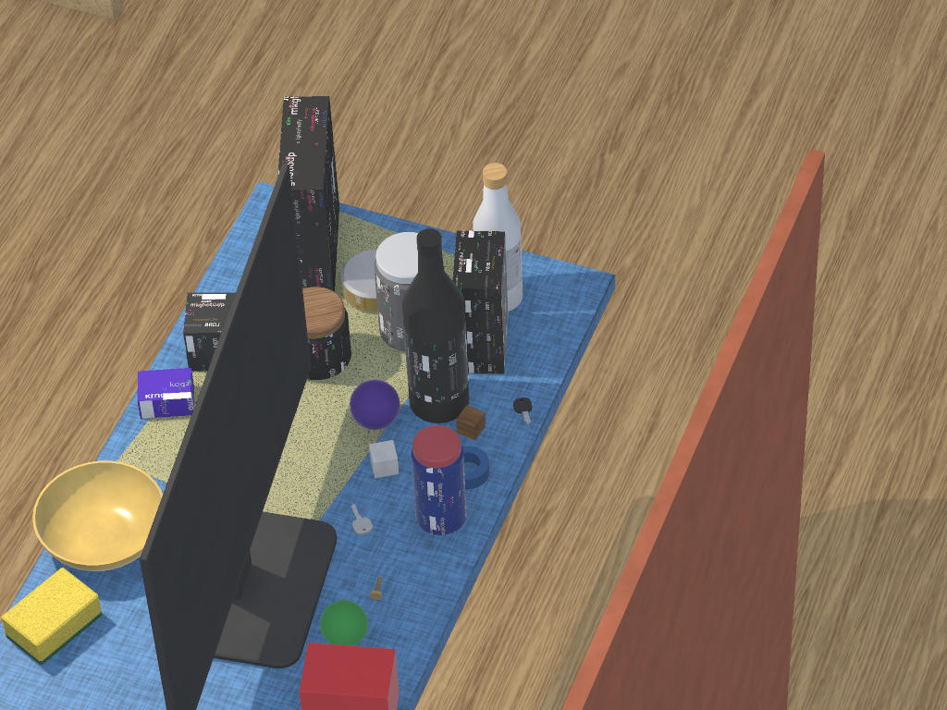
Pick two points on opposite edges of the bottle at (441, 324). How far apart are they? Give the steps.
Physical size ≈ 7.4 cm
Opposite edges: (403, 327), (464, 323)
Apparent size = √((464 - 403)² + (327 - 323)²) = 61 px
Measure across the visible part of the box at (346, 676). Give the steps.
Physical size ≈ 10.9 cm
Opposite edges: (301, 676), (397, 676)
Apparent size = 397 - 301 = 96 px
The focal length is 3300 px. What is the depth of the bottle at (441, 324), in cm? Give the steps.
Depth = focal length × physical size / apparent size = 3300 × 7.4 / 61 = 400.3 cm
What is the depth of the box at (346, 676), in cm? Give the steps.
Depth = focal length × physical size / apparent size = 3300 × 10.9 / 96 = 374.7 cm
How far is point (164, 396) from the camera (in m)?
4.130
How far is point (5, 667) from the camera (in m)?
3.909
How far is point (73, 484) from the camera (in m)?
4.050
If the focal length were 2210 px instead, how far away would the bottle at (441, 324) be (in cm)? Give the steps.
Depth = focal length × physical size / apparent size = 2210 × 7.4 / 61 = 268.1 cm
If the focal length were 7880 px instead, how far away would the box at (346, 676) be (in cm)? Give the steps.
Depth = focal length × physical size / apparent size = 7880 × 10.9 / 96 = 894.7 cm
